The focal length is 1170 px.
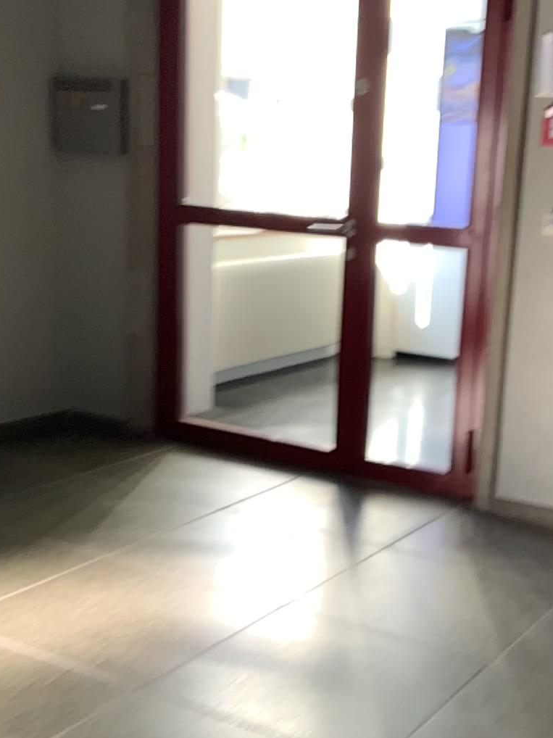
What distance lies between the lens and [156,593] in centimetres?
365

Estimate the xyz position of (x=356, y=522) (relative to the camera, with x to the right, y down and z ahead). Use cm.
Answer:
(31, 58, 440)

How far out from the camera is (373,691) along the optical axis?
302 cm

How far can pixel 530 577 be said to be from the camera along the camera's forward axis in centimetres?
389

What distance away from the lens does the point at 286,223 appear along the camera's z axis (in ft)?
16.5

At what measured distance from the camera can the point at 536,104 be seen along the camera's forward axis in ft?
13.9

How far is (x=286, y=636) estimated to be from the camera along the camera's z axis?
11.0 ft

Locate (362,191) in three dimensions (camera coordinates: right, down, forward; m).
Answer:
(0.35, -0.72, 4.74)

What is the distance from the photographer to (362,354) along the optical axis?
4847 millimetres

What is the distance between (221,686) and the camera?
3025 millimetres

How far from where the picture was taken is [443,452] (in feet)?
15.9
